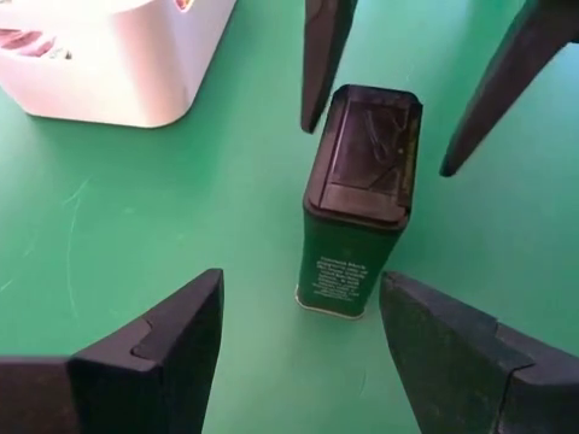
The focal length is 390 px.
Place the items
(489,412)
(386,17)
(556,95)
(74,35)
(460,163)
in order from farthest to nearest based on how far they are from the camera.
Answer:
(386,17) > (556,95) > (74,35) > (460,163) > (489,412)

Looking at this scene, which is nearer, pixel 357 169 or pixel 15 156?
pixel 357 169

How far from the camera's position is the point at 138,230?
0.207 metres

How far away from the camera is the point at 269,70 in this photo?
277mm

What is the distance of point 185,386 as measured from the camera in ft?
0.230

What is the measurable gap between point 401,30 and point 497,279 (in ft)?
0.659

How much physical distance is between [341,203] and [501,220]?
5.21 inches

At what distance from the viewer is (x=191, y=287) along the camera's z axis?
9.0 cm

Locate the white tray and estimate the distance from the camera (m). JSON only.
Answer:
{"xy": [97, 60], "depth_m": 0.199}

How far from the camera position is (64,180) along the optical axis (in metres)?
0.225

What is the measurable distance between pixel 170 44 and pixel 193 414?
0.630 feet

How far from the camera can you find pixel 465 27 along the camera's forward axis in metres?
0.301

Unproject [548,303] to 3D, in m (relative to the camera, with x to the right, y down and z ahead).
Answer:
(0.118, 0.040, 0.187)

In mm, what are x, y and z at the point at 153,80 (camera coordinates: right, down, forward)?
(-76, -77, 214)

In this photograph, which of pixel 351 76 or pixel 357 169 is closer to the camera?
pixel 357 169

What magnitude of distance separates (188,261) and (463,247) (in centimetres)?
13.9

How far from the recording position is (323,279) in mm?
154

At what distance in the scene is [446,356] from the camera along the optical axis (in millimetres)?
76
